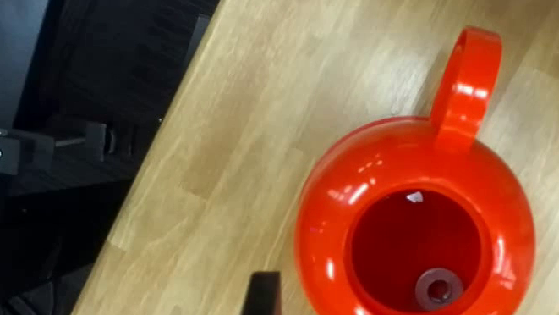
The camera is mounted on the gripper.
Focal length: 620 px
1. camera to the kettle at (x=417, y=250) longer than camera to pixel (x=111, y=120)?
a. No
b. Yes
a
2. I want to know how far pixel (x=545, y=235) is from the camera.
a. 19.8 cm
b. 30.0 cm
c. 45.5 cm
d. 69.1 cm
b
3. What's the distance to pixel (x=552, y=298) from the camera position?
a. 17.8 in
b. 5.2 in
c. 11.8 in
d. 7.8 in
c
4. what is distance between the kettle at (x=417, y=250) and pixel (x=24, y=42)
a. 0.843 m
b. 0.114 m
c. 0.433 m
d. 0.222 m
d
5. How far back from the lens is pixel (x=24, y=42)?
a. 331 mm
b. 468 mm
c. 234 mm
a
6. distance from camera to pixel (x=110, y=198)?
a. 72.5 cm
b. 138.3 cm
a
